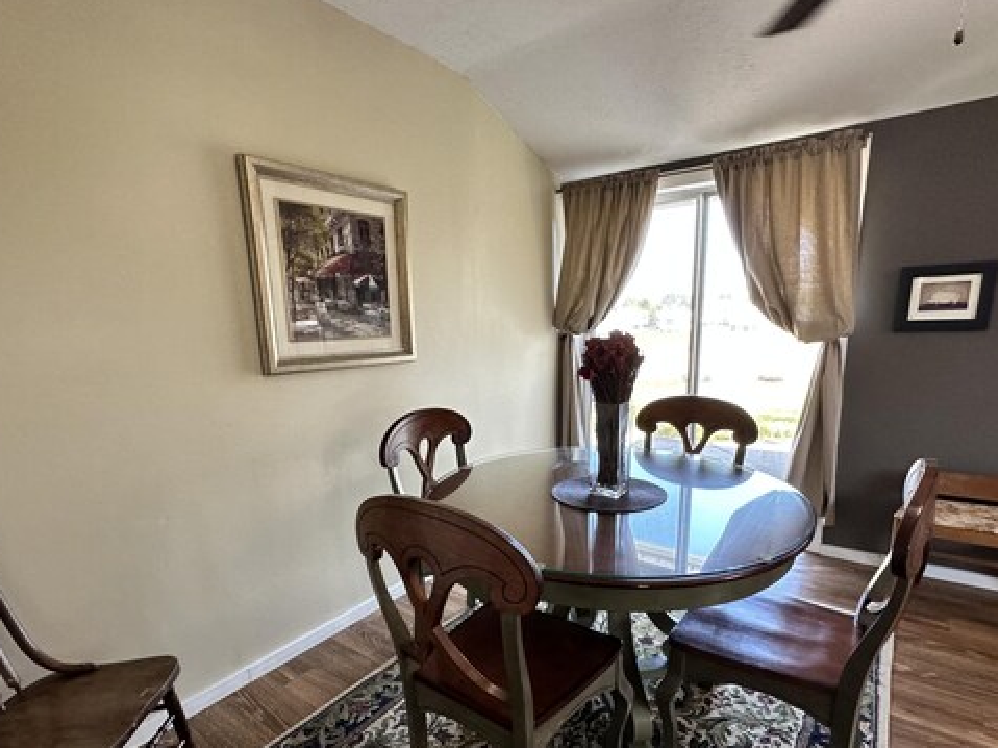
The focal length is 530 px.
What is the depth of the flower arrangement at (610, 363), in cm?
165.3
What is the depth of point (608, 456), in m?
1.80
